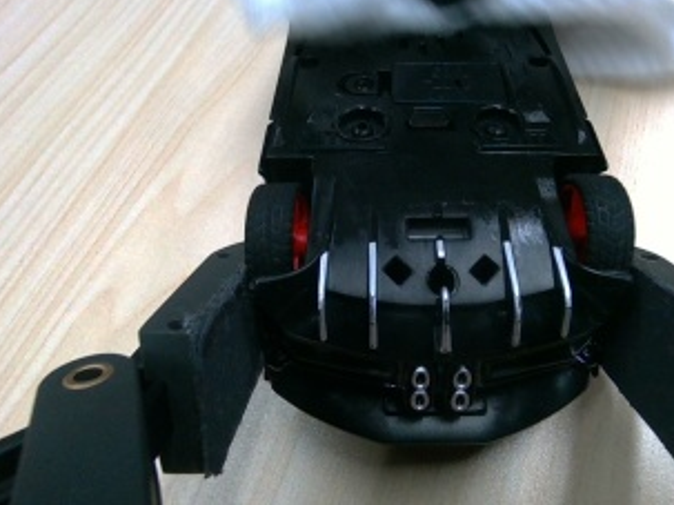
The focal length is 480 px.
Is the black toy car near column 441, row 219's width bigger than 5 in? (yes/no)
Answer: No.
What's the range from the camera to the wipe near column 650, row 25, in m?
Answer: Roughly 0.133 m.
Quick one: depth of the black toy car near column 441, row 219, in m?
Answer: Roughly 0.075 m.
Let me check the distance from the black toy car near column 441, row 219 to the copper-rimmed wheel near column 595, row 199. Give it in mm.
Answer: Roughly 25 mm.
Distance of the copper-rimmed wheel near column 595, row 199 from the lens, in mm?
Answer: Roughly 77 mm.
